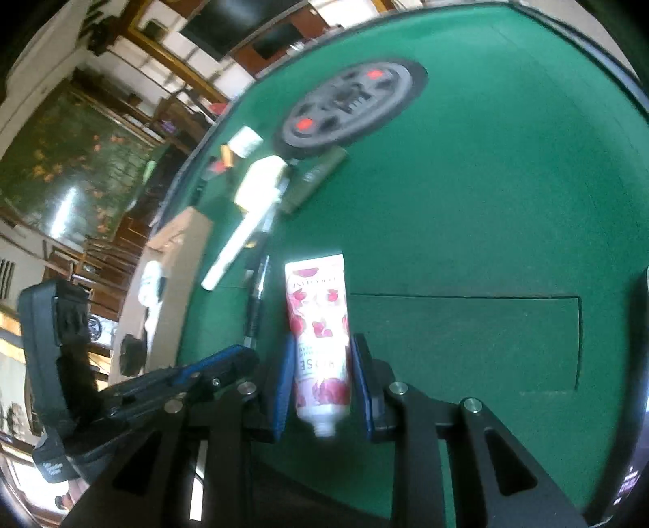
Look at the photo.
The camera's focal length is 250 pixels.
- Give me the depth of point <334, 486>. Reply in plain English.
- In camera coordinates, point <334, 486> has a depth of 4.5 inches.
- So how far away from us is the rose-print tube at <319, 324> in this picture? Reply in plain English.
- Along the camera's viewing axis, the rose-print tube at <319, 324> is 4.9 inches out.
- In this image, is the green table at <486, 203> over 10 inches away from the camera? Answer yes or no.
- no
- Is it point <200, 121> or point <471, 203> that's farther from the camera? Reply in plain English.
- In terms of distance to the camera, between point <200, 121> and point <471, 203> the larger belongs to point <200, 121>.
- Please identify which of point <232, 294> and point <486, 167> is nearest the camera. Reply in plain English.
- In this photo, of point <232, 294> and point <486, 167>, the one closer to the camera is point <486, 167>.
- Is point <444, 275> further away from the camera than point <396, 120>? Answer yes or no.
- no
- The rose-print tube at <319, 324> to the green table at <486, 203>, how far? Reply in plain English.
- The Euclidean distance from the rose-print tube at <319, 324> to the green table at <486, 203> measures 5.0 inches.
